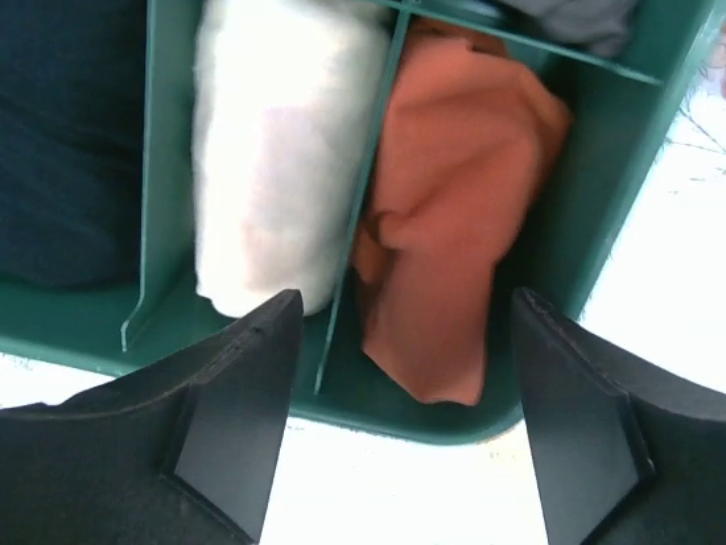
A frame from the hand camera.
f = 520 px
Checking alignment with the green tray @ column 112, row 330: does the arm go left or right? Reply in plain English.

Left, as far as I can tell.

i need the depth for the green tray @ column 112, row 330
Reply in plain English.

Approximately 165 mm.

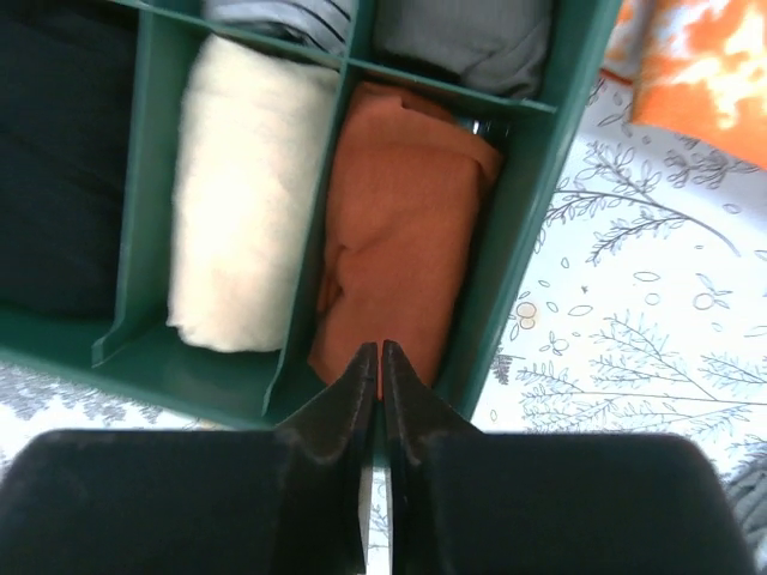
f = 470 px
Checking alignment with the orange speckled cloth @ column 690, row 54: does the arm go left or right? Reply in plain English.

Right, as far as I can tell.

i need the depth for the green tray @ column 132, row 356
Reply in plain English.

Approximately 165 mm.

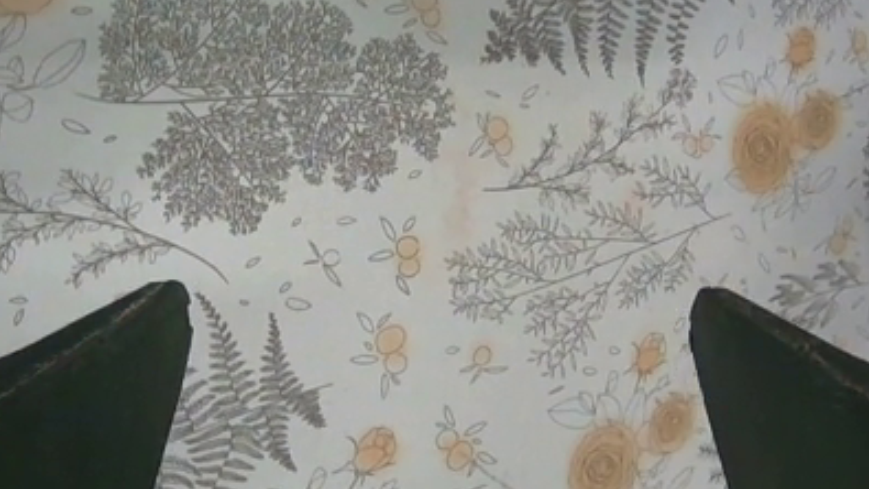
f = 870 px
i need the depth for the floral table cover @ column 443, row 172
Reply in plain English.

Approximately 343 mm.

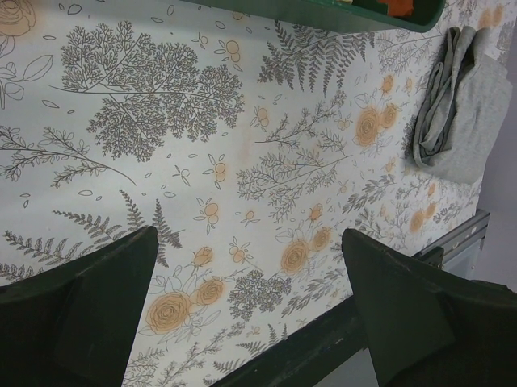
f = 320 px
i need the depth for the floral table cover @ column 246, row 135
Reply in plain English.

Approximately 275 mm.

